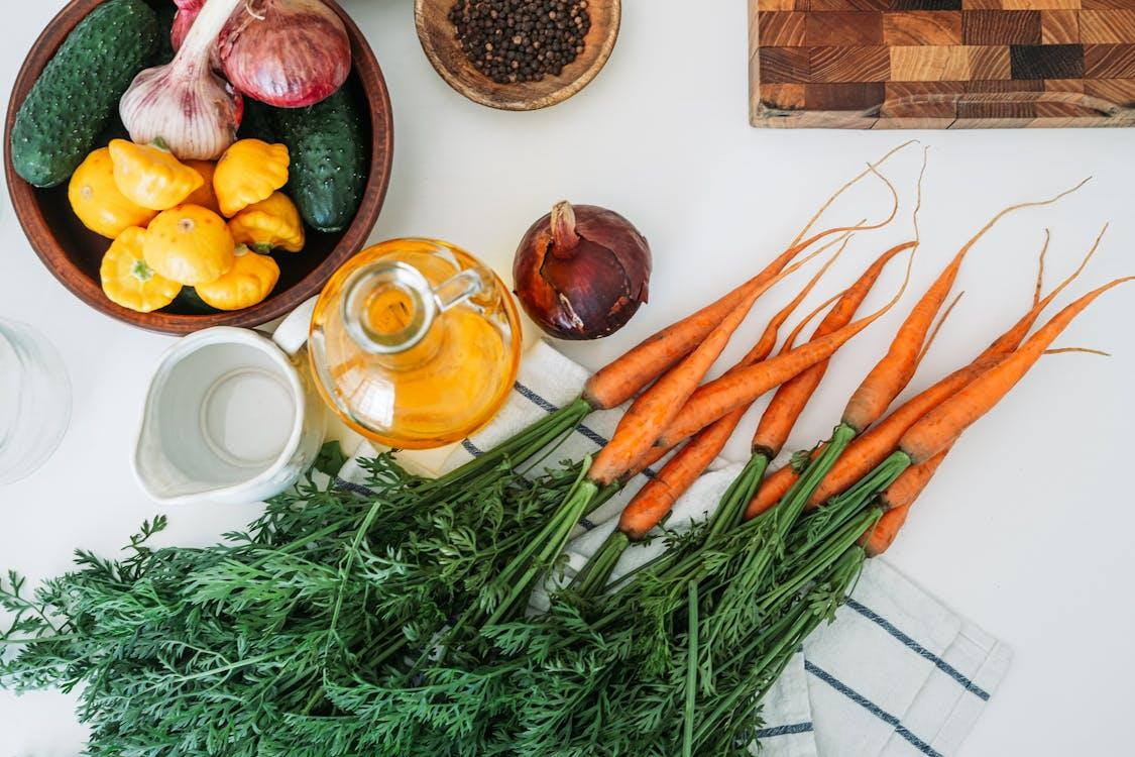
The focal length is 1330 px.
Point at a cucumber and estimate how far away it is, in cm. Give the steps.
Pixel: (326, 157)
Edges: (323, 101), (330, 230)
Span in pixels = sqrt((330 - 323)**2 + (230 - 101)**2) = 129 px
Actual span ~ 6.9 cm
Depth = focal length * actual span / span in pixels = 1330 * 6.9 / 129 = 71.1 cm
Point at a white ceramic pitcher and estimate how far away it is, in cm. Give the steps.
Pixel: (230, 417)
Edges: (151, 496), (315, 303)
Span in pixels = sqrt((315 - 151)**2 + (496 - 303)**2) = 253 px
Actual span ~ 13.9 cm
Depth = focal length * actual span / span in pixels = 1330 * 13.9 / 253 = 73.1 cm
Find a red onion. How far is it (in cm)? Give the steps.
Pixel: (581, 272)
Edges: (525, 308), (641, 234)
Span in pixels = sqrt((641 - 525)**2 + (308 - 234)**2) = 138 px
Actual span ~ 7.5 cm
Depth = focal length * actual span / span in pixels = 1330 * 7.5 / 138 = 72.3 cm
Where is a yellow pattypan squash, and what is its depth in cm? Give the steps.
Pixel: (152, 175)
Edges: (110, 154), (192, 193)
Span in pixels = sqrt((192 - 110)**2 + (193 - 154)**2) = 91 px
Actual span ~ 4.5 cm
Depth = focal length * actual span / span in pixels = 1330 * 4.5 / 91 = 65.8 cm
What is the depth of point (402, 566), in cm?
67.0
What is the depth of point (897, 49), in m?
0.764
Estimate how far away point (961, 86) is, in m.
0.761
